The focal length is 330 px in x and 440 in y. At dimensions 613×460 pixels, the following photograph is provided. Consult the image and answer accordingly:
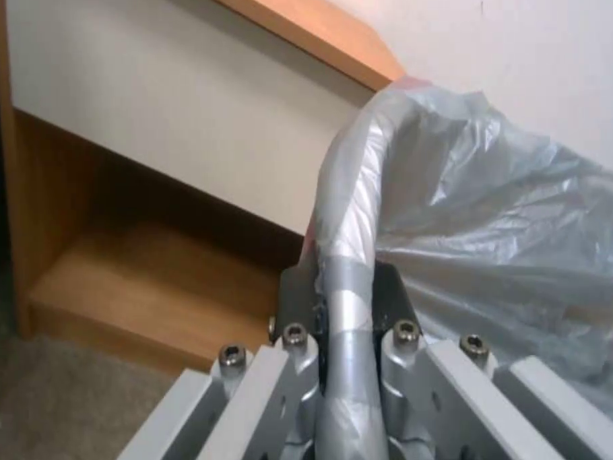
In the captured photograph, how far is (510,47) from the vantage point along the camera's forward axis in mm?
627

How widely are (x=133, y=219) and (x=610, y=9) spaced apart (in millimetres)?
926

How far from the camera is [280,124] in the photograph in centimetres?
34.8

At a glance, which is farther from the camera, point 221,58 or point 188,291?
point 188,291

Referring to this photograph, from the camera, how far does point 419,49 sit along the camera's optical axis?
0.630m

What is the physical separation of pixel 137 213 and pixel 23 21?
348mm

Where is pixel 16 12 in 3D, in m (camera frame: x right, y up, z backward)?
(-0.269, 0.152, -0.307)

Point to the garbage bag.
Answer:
[349,211]

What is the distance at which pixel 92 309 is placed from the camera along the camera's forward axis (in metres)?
0.479

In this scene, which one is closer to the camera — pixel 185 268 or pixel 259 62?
pixel 259 62

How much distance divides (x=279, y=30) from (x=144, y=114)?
15.9cm

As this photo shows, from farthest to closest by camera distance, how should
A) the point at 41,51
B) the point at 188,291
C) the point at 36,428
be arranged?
the point at 188,291 → the point at 36,428 → the point at 41,51

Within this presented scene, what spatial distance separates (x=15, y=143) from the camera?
364mm

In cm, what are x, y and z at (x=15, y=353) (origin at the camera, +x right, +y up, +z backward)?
(-41.1, -13.0, -46.2)

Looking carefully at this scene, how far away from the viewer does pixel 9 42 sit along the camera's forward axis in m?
0.318

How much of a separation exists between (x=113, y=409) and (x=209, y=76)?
15.22 inches

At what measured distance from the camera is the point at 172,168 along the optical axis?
368 millimetres

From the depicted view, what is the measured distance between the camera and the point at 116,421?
0.465 m
